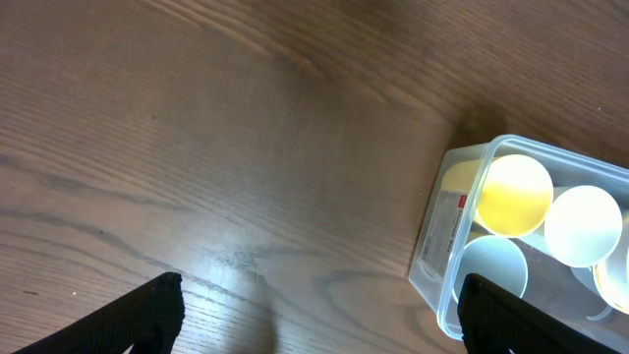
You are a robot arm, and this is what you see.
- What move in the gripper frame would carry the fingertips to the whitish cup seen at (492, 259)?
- Right: 6.7 inches / down: 5.2 inches / forward: 6.7 inches
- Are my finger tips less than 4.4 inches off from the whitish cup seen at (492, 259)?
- No
